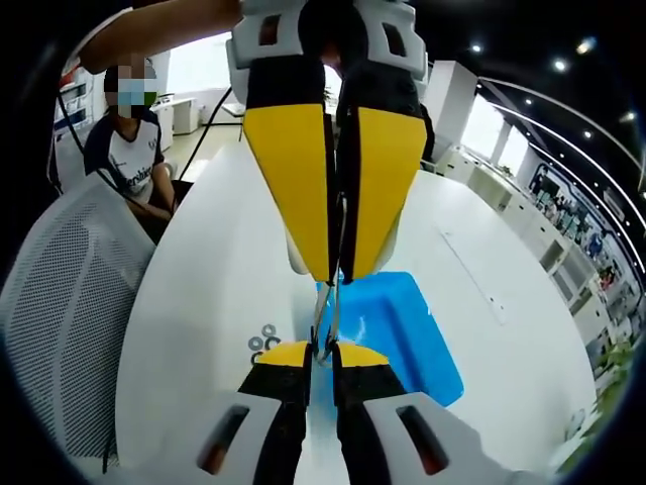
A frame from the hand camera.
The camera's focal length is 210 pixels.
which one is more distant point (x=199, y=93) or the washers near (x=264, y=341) Point (x=199, y=93)
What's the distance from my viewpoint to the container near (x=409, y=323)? 0.235 meters
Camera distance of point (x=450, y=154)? 2.846 meters
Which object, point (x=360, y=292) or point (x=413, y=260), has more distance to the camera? Point (x=413, y=260)
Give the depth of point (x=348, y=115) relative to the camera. 0.051 meters
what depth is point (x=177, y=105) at 2.486 meters
